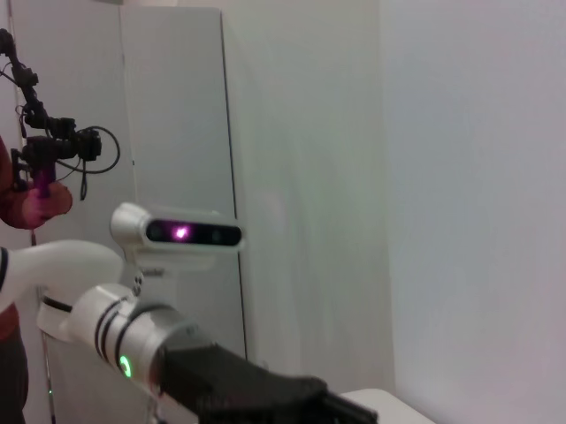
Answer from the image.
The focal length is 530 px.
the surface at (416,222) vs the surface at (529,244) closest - the surface at (529,244)
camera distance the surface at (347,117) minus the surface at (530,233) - 0.54 m
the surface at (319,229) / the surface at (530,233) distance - 0.71 m
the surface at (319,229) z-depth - 1.25 m
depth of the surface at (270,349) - 1.62 m
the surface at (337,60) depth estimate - 1.11 m
